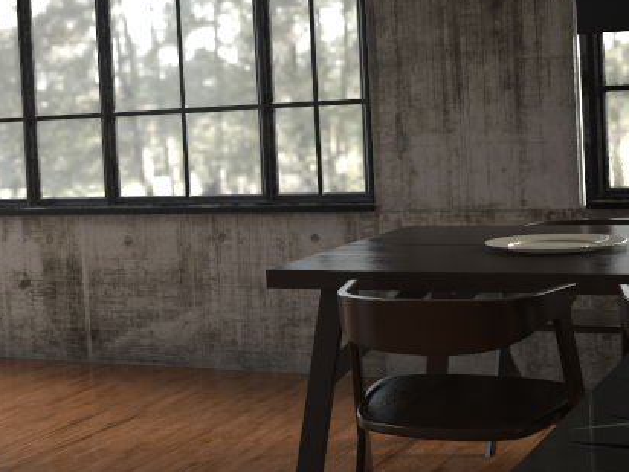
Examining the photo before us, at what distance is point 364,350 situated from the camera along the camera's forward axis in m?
5.02

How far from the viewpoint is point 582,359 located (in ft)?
24.7

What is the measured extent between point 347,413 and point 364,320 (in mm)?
2845

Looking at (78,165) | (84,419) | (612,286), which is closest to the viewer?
(612,286)

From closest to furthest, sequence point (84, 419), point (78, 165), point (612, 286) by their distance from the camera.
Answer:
point (612, 286), point (84, 419), point (78, 165)

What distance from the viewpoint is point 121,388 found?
787cm

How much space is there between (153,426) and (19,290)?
2.36 meters

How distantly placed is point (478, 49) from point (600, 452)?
632 centimetres

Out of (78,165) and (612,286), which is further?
(78,165)

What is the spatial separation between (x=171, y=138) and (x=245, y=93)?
0.58 m

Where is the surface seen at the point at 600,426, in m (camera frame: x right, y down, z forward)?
(0.28, 0.18, 1.38)

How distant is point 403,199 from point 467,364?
0.98m

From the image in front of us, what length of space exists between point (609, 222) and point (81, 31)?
3743 millimetres

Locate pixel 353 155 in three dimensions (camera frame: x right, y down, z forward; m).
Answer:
(0.22, -0.47, 7.99)

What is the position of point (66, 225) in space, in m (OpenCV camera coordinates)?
(-1.61, -0.07, 8.69)

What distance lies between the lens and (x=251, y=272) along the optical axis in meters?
8.22

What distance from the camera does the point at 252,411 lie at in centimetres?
720

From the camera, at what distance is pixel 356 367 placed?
476 centimetres

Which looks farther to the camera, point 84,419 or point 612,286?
point 84,419

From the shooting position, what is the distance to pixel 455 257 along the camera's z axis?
519 cm

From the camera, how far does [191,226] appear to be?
27.3ft

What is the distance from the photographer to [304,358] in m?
8.14
